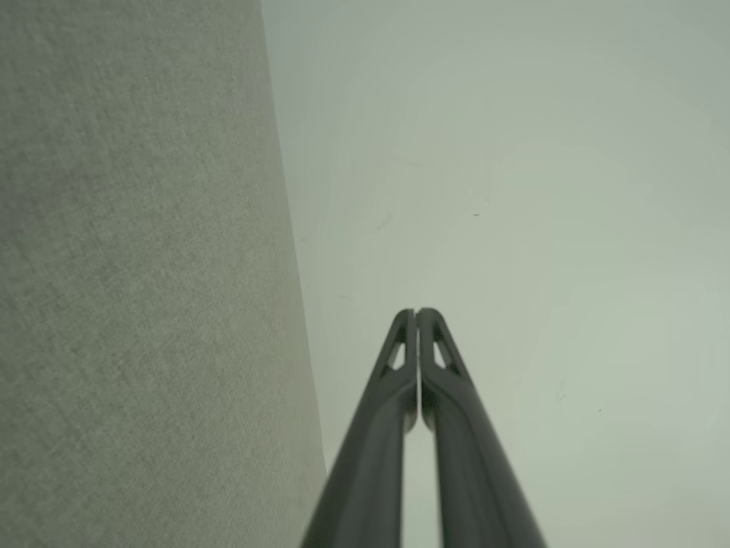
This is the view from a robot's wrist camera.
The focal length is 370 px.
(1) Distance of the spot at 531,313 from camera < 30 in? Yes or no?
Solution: Yes
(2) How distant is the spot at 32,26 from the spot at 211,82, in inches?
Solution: 4.0 in
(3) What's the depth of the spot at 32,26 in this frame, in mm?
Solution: 117 mm
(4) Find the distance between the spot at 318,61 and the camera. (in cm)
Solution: 52.8 cm
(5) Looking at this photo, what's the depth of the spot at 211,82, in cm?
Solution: 21.3 cm
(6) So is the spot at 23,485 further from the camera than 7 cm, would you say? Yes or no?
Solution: Yes
